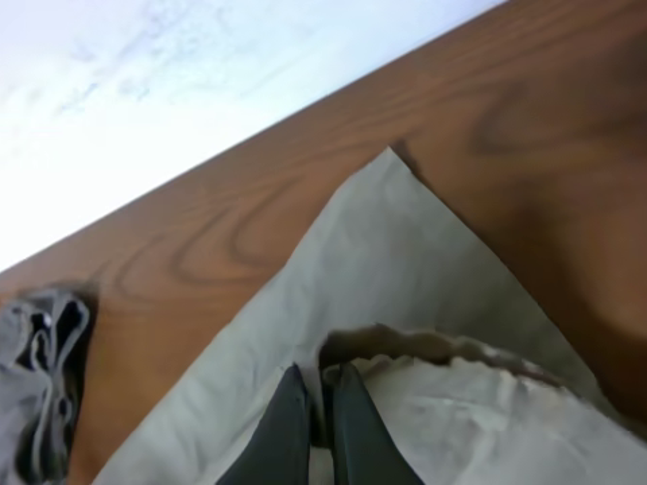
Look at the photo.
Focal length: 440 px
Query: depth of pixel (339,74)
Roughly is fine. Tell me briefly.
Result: That's 35cm.
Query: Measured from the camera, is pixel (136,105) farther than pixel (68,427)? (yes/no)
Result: no
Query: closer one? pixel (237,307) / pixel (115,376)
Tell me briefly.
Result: I'd say pixel (237,307).
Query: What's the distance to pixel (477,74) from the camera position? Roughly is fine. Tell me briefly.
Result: Roughly 30cm from the viewpoint.
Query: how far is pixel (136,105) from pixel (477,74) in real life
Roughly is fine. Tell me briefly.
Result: 27cm or so.
